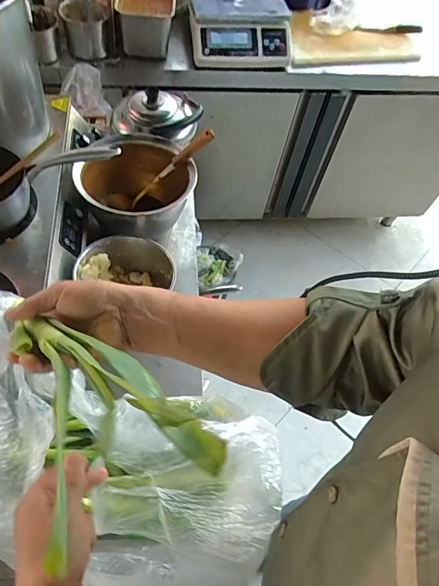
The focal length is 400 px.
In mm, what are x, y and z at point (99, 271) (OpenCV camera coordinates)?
(-278, -40, 915)

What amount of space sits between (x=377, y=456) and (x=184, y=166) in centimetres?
91.8

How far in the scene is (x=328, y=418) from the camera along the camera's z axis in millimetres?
431

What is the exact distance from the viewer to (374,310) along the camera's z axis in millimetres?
343

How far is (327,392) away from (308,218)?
5.817 feet

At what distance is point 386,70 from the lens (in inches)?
59.85

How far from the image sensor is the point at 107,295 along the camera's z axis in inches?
15.28

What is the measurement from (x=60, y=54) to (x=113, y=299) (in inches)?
53.21

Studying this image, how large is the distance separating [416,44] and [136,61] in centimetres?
91.2

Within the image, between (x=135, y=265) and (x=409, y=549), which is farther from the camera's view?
(x=135, y=265)

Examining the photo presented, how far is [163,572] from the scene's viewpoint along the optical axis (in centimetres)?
41.8

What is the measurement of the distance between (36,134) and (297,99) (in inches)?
37.14

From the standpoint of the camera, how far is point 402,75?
5.051ft

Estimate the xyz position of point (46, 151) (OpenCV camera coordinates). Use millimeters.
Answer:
(-369, -285, 875)

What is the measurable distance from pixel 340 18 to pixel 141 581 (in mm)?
1751

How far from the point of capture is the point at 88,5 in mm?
1448

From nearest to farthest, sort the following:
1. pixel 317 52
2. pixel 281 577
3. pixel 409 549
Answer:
pixel 409 549
pixel 281 577
pixel 317 52

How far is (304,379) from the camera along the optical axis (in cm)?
37.9

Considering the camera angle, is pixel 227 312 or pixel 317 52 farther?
pixel 317 52

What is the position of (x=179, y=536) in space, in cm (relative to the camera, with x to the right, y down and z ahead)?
(-4.2, 25.8, 38.2)

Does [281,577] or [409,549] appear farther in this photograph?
[281,577]

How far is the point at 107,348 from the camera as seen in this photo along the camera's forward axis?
1.097 feet

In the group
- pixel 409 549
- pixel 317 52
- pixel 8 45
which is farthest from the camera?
pixel 317 52
